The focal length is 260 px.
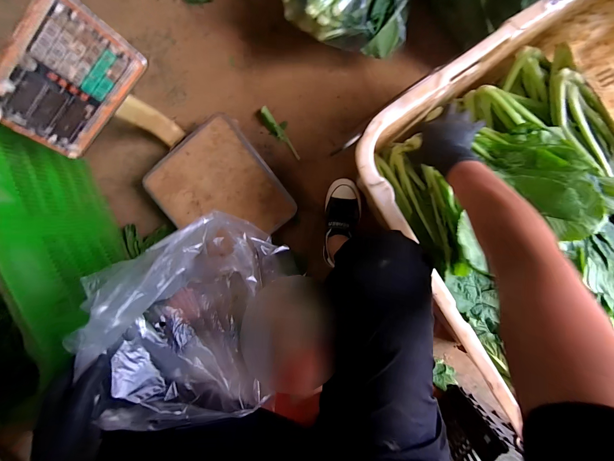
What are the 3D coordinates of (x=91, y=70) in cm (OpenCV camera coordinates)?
(-37.8, -28.1, 46.5)

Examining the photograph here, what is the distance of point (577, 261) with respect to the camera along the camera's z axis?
0.489 meters

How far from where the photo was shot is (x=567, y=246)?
46.9 centimetres

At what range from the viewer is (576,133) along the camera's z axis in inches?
18.67

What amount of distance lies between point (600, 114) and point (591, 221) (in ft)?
0.662

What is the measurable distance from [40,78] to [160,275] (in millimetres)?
428

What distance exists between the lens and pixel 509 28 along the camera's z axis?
39.8 centimetres

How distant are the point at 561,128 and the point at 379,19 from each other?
1.579ft

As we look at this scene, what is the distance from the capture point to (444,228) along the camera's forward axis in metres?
0.494

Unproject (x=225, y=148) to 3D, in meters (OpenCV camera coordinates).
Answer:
(-0.220, -0.221, 0.713)

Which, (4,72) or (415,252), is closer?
(415,252)

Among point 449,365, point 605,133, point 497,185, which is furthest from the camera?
point 449,365

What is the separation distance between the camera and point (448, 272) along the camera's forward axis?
460 millimetres

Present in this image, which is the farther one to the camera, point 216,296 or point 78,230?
point 78,230

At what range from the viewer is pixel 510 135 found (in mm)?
465

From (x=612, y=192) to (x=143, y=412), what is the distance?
0.806m

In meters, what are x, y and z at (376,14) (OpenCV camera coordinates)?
(0.167, -0.515, 0.631)

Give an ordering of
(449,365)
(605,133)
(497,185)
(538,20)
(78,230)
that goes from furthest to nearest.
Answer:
(449,365)
(78,230)
(605,133)
(538,20)
(497,185)

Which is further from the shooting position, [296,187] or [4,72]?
[296,187]

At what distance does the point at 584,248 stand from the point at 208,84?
971 millimetres

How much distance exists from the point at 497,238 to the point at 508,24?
1.126 ft

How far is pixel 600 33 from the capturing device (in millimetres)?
437

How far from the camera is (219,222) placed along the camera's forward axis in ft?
1.346
